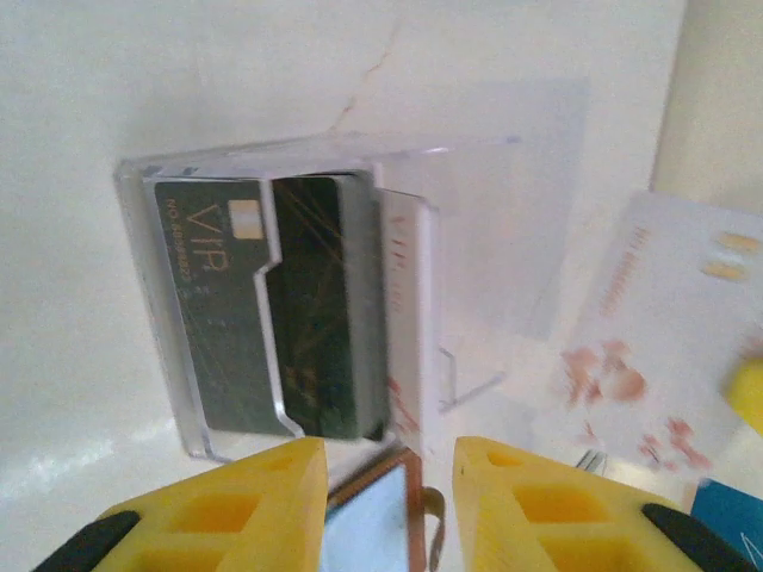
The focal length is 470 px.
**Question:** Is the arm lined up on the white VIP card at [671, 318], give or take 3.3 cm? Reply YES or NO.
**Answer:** NO.

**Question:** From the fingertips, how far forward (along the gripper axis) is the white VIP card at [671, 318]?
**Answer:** 3.8 cm along the approach axis.

